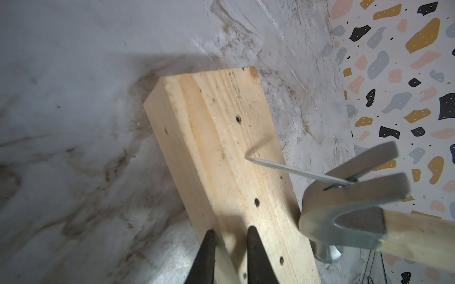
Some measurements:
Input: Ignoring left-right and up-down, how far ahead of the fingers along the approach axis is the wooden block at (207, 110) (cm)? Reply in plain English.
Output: 2.4 centimetres.
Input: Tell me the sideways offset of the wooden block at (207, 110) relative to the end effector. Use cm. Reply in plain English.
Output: 0.9 centimetres to the left, approximately.
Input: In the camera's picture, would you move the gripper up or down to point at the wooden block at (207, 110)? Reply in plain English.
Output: Should be up.
